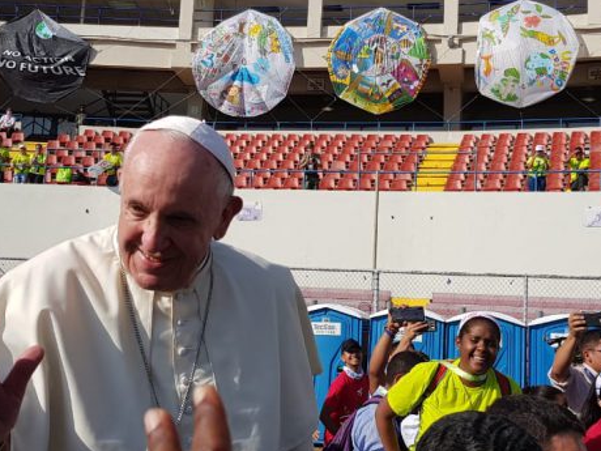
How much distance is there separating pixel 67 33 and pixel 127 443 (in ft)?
78.4

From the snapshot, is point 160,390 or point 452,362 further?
point 452,362

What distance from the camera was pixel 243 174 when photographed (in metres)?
20.0

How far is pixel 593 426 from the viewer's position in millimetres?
4529

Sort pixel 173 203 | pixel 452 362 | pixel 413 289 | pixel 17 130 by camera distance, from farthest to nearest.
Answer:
pixel 17 130, pixel 413 289, pixel 452 362, pixel 173 203

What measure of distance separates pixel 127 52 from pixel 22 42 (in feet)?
11.5

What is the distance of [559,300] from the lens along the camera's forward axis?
1422 cm

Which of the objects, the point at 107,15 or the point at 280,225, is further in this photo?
the point at 107,15

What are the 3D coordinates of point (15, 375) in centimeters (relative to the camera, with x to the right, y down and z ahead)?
(-51, 27, 138)

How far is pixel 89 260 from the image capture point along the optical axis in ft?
6.42

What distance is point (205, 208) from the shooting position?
5.90 ft

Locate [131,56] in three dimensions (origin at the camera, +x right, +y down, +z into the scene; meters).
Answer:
(-5.61, -5.59, 25.39)

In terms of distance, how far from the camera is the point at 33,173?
19.5 meters

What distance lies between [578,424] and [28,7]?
30921mm

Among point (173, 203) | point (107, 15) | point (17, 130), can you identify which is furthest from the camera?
point (107, 15)

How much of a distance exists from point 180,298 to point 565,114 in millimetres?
26837

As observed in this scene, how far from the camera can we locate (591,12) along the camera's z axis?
2276 centimetres

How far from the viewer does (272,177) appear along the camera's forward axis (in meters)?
20.3

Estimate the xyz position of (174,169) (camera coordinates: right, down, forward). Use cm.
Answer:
(-29, -13, 176)

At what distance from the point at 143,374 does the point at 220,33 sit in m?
18.4

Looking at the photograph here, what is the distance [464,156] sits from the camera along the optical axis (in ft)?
68.7

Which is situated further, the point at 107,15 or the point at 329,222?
the point at 107,15

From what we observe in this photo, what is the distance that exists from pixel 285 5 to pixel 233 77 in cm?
1098
